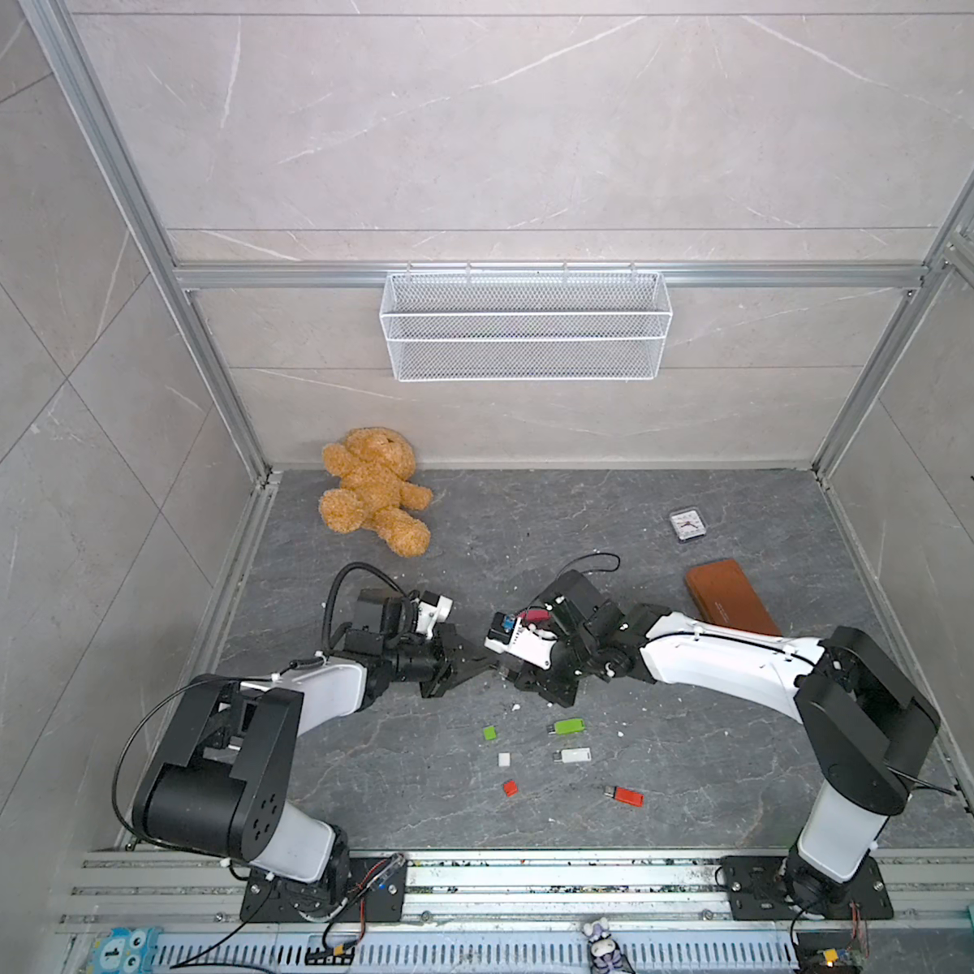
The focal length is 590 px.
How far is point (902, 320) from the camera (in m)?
0.990
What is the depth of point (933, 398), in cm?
97.1
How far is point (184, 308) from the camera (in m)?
0.954
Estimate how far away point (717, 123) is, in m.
0.786
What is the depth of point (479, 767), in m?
0.848
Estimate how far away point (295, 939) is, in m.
0.722
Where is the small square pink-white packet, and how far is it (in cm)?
(688, 523), 111.2 cm
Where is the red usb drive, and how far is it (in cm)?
(629, 797), 82.1 cm
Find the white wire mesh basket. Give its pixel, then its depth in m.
(425, 336), 0.954 m
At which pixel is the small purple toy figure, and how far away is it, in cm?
(605, 955), 68.3 cm
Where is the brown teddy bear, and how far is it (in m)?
(374, 466), 1.113 m
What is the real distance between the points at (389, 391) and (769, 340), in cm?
70.1
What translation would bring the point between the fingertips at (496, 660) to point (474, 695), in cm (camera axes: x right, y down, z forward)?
-3.6, 6.7, 5.2
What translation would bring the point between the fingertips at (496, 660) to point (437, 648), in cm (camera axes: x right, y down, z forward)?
-7.9, -3.1, -5.9
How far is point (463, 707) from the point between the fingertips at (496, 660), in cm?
10.4
